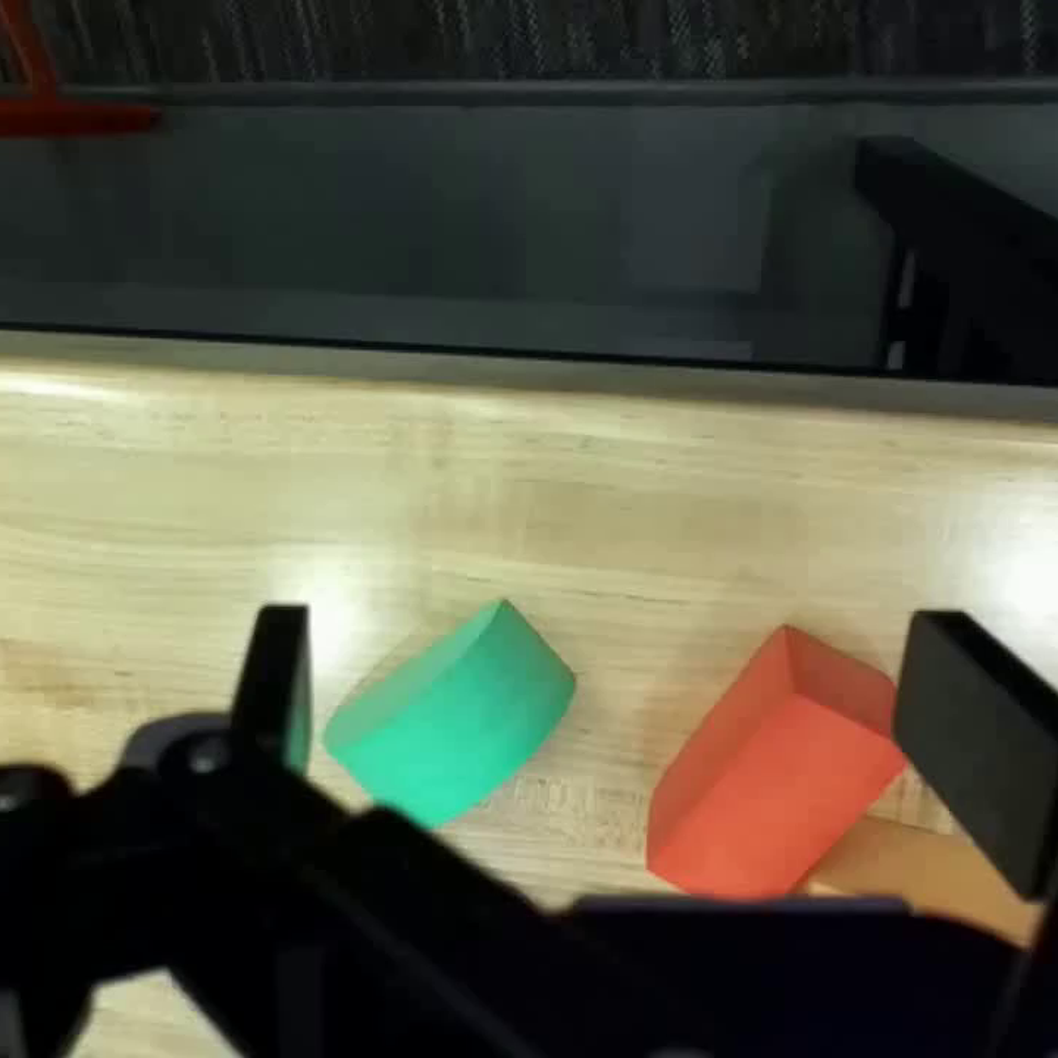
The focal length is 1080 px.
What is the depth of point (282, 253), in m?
1.378
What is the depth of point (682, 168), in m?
1.215
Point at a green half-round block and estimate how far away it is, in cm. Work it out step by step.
Pixel: (438, 732)
Opposite edges: (368, 790), (544, 641)
Size in pixels = sqrt((544 - 368)^2 + (790 - 641)^2) = 231 px
True size ≈ 7.0 cm
Depth = focal length * true size / size in pixels = 1080 * 7.0 / 231 = 32.7 cm
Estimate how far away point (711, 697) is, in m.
0.329
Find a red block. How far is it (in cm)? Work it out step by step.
Pixel: (791, 758)
Opposite edges: (702, 720), (844, 832)
Size in pixels = sqrt((844 - 702)^2 + (832 - 720)^2) = 181 px
True size ≈ 4.9 cm
Depth = focal length * true size / size in pixels = 1080 * 4.9 / 181 = 29.2 cm
